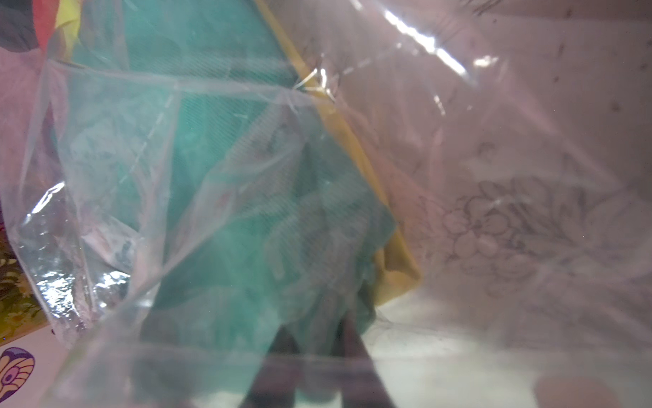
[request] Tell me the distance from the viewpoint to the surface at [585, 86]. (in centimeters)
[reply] 7.1
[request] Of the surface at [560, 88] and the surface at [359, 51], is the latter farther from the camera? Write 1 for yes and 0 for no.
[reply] 1
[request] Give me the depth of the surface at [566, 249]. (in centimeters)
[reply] 8.0
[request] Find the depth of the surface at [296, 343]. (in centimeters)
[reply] 8.6
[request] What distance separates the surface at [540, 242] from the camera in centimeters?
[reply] 8.3
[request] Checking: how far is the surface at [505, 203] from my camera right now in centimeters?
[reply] 8.6
